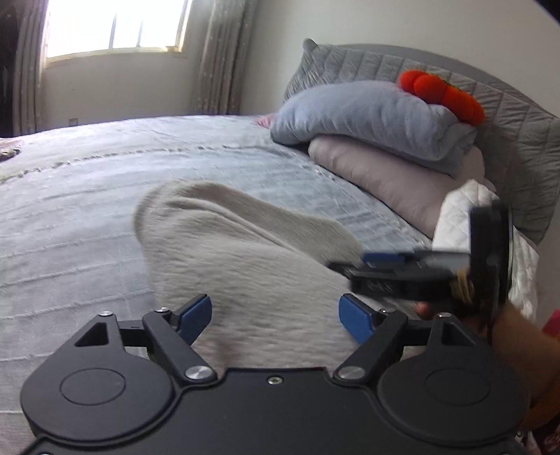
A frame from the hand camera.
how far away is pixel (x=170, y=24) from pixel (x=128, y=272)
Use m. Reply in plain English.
Just about 2.54 m.
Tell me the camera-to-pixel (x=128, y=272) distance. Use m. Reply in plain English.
It's 0.30 m away.
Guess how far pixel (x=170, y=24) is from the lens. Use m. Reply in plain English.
Roughly 1.66 m.
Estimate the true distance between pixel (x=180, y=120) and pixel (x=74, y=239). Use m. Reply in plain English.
Around 1.12 m.
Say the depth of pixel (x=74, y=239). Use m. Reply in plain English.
That's 0.33 m.
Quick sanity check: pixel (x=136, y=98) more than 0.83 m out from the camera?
Yes.
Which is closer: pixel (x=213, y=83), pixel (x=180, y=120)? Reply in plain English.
That would be pixel (x=180, y=120).
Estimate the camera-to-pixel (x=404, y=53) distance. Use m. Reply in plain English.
About 0.96 m from the camera.
